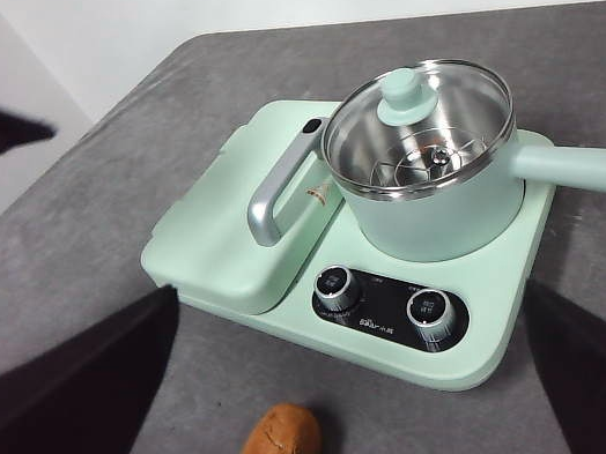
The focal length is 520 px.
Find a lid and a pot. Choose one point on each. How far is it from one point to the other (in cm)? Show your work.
Lid: pixel (425, 125), depth ≈ 41.6 cm
Pot: pixel (429, 165), depth ≈ 42.2 cm
Offset across the image ≈ 3.3 cm
Depth offset = 42.2 - 41.6 = 0.6 cm
Total distance = sqrt(offset across the image^2 + depth offset^2) = sqrt(3.3^2 + 0.6^2) = 3.4 cm
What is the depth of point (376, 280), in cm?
43.1
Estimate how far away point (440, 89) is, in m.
0.45
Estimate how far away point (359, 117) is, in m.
0.46
